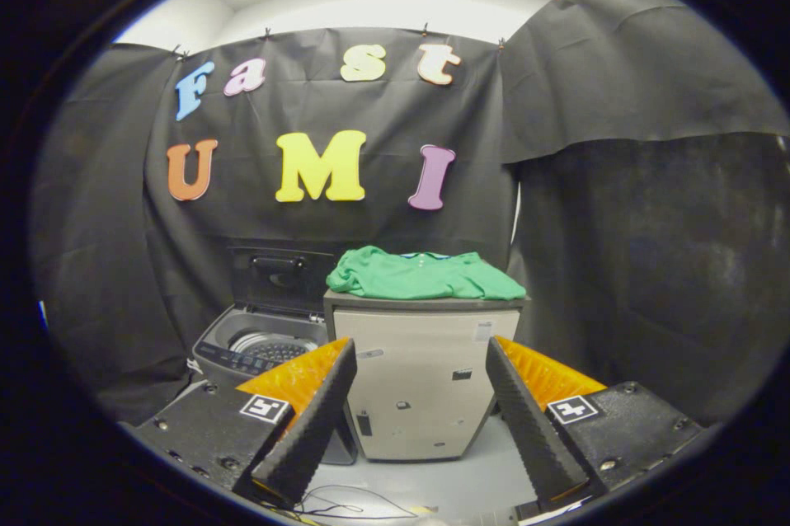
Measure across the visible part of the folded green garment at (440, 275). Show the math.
Actual span: about 37.0 cm
Edge pixels: (331, 271), (511, 278)
Apparent span = sqrt((511 - 331)^2 + (278 - 271)^2) = 180 px
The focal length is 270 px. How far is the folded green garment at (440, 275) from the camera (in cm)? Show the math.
Depth = focal length * actual span / apparent span = 270 * 37.0 / 180 = 55.5 cm
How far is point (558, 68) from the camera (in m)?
0.572
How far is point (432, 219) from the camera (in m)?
1.063
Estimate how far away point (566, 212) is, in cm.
74.7
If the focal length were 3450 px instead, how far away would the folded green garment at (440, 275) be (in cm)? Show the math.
Depth = focal length * actual span / apparent span = 3450 * 37.0 / 180 = 709.2 cm
